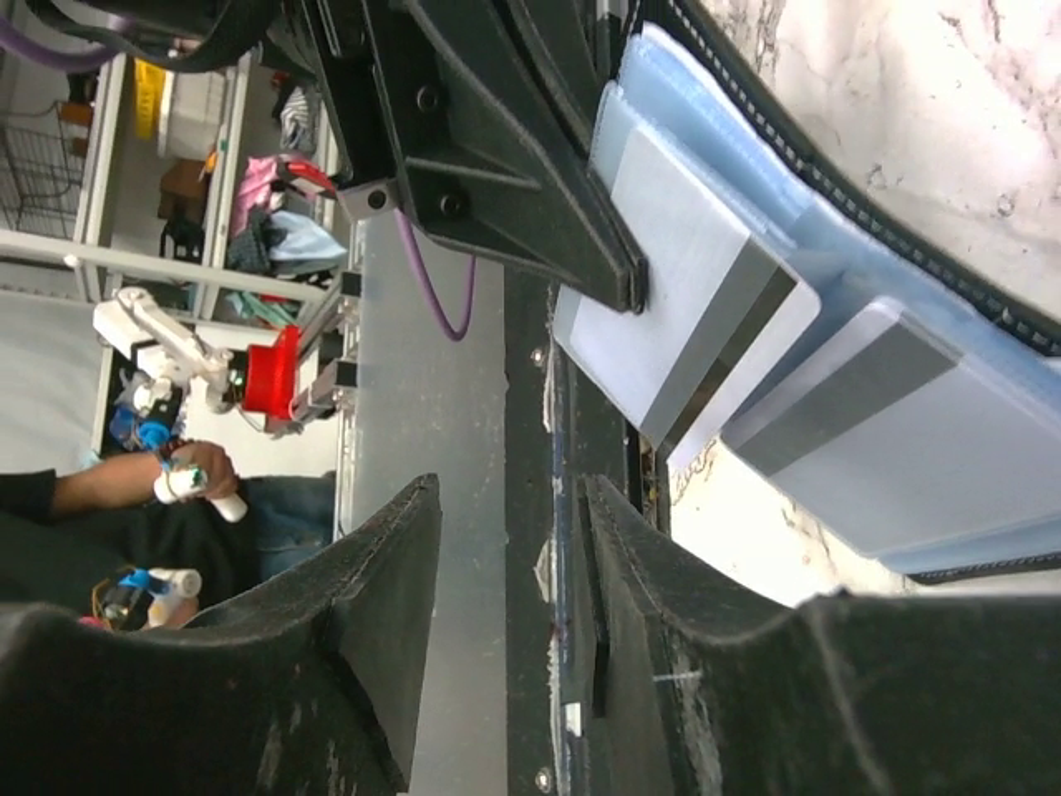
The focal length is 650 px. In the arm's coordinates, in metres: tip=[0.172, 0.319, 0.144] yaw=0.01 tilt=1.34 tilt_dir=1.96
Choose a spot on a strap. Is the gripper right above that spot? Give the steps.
Strap: pixel (241, 25)
Where the gripper would land: (859, 510)
Gap right in the image ~ -0.058 m
Gap up in the image ~ 0.148 m
Image right, in the arm's axes = (cos(yaw), sin(yaw)) = (cos(0.01), sin(0.01)) = (1.000, 0.010)
Image up, in the arm's axes = (-sin(yaw), cos(yaw)) = (-0.010, 1.000)
Move = gap right * image right + gap up * image up = -0.058 * (1.000, 0.010) + 0.148 * (-0.010, 1.000) = (-0.059, 0.147) m
New position = tip + move = (0.172, 0.319) + (-0.059, 0.147) = (0.113, 0.466) m
Length of the move = sqrt((-0.059)**2 + 0.147**2) = 0.158 m
Lined up (within 0.02 m)? 0.158 >= 0.02, so no
